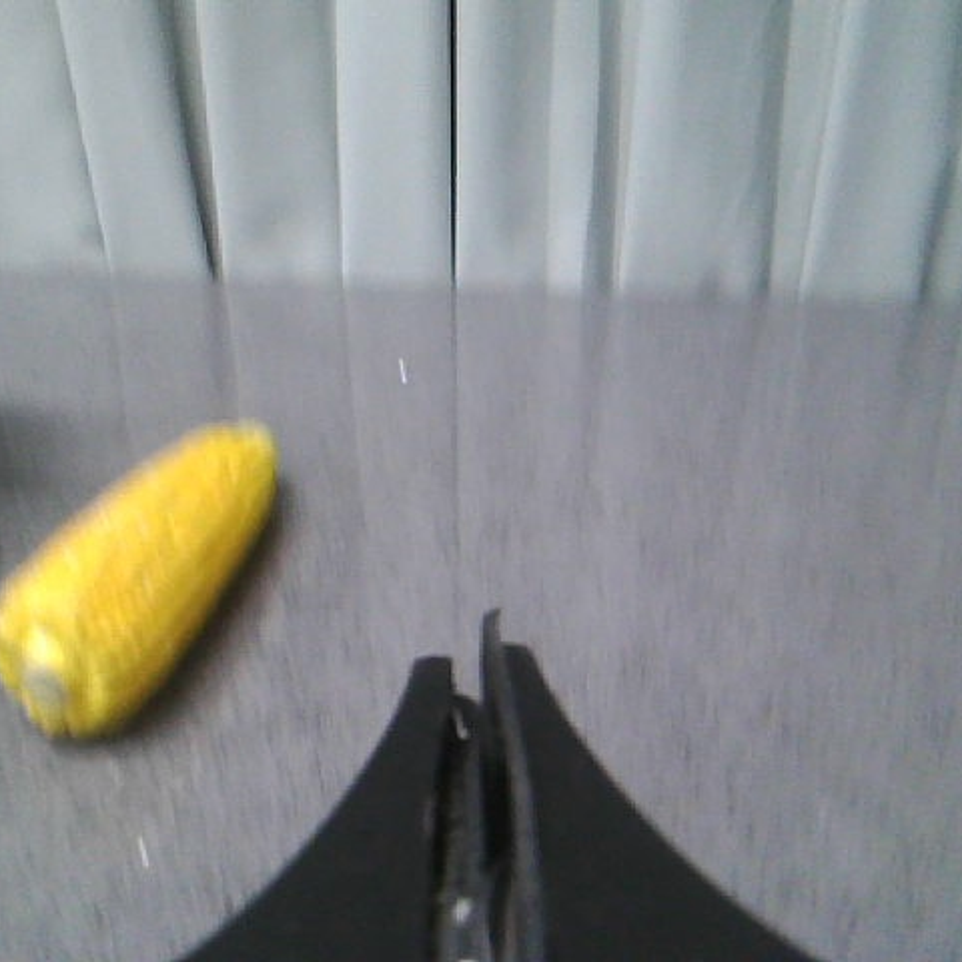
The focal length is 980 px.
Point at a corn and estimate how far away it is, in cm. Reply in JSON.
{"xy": [95, 620], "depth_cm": 29.2}
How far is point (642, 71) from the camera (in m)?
0.71
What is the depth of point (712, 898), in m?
0.07
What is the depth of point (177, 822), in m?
0.28
